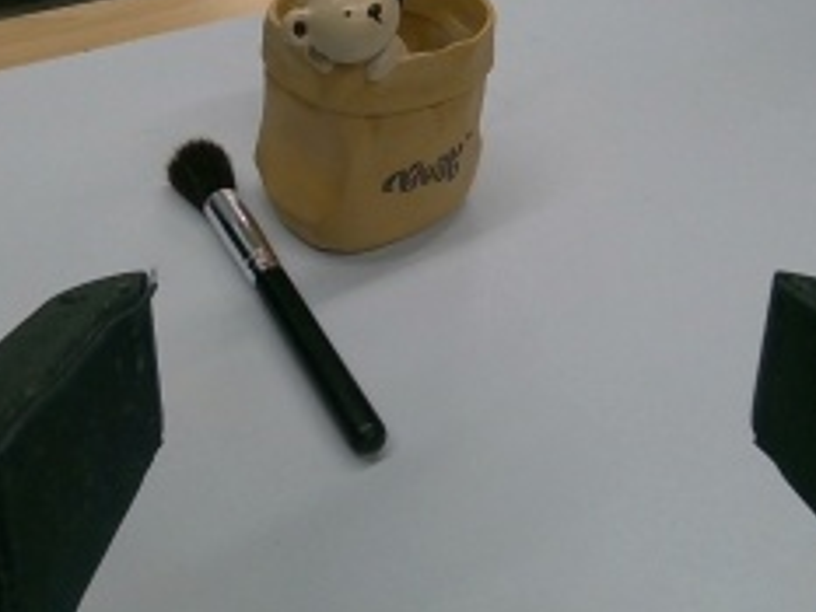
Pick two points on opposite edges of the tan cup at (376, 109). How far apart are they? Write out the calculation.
Real size ≈ 7.3 cm
Edges: (263, 103), (476, 115)
Size in the image = √((476 − 263)² + (115 − 103)²) = 213 px
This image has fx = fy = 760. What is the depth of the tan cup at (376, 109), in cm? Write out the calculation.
Distance from the camera = focal length × real size / size in the image = 760 × 7.3 / 213 = 26.0 cm
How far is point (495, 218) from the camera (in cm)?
29.8
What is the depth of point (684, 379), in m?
0.24
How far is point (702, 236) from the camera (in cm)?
29.5
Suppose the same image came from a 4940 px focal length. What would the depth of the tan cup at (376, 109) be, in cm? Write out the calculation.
Distance from the camera = focal length × real size / size in the image = 4940 × 7.3 / 213 = 169.3 cm
